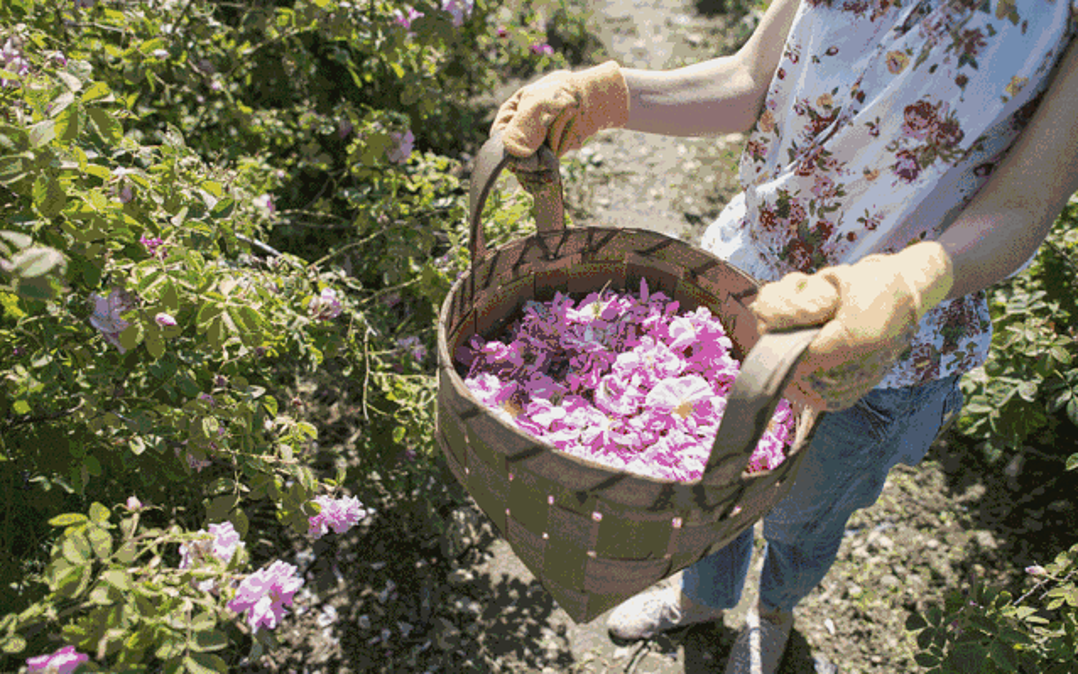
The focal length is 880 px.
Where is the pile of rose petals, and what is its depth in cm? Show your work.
Location: (617, 382)
Edge pixels: (458, 348), (793, 423)
Apparent size = √((793 − 458)² + (423 − 348)²) = 343 px
True size ≈ 37.8 cm
Depth = focal length × true size / apparent size = 880 × 37.8 / 343 = 97.0 cm
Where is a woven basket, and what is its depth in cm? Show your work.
Location: (582, 495)
Edge pixels: (494, 137), (659, 580)
Apparent size = √((659 − 494)² + (580 − 137)²) = 473 px
True size ≈ 44.4 cm
Depth = focal length × true size / apparent size = 880 × 44.4 / 473 = 82.6 cm
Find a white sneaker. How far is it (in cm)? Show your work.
Location: (658, 614)
Edge pixels: (607, 622), (720, 610)
Apparent size = √((720 − 607)² + (622 − 610)²) = 114 px
True size ≈ 19.8 cm
Depth = focal length × true size / apparent size = 880 × 19.8 / 114 = 152.8 cm
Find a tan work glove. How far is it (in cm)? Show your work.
Location: (855, 320)
Edge pixels: (783, 394), (947, 255)
Apparent size = √((947 − 783)² + (394 − 255)²) = 215 px
True size ≈ 18.2 cm
Depth = focal length × true size / apparent size = 880 × 18.2 / 215 = 74.5 cm
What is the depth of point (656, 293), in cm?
107.6
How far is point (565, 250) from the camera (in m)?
1.070
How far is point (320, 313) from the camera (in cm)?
128.1
